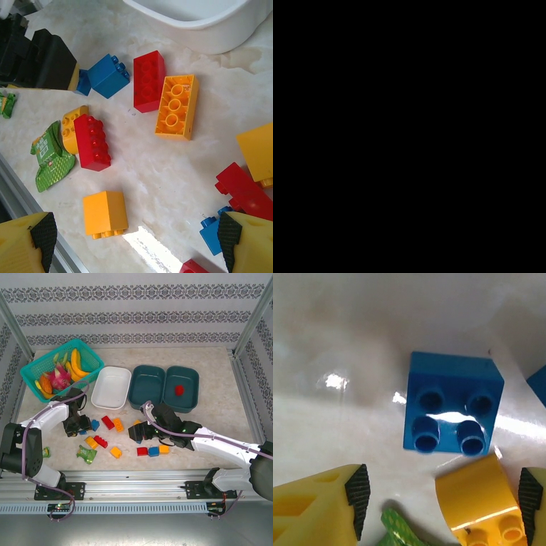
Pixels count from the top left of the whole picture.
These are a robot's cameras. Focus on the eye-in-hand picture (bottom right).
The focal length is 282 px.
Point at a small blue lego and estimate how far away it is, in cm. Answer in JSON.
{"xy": [450, 411], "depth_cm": 9.4}
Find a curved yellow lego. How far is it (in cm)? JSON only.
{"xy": [479, 499], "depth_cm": 12.0}
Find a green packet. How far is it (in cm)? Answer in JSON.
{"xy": [397, 532], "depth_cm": 13.3}
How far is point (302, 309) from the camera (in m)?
0.098
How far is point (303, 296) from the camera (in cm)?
9.6
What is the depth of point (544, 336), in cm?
10.6
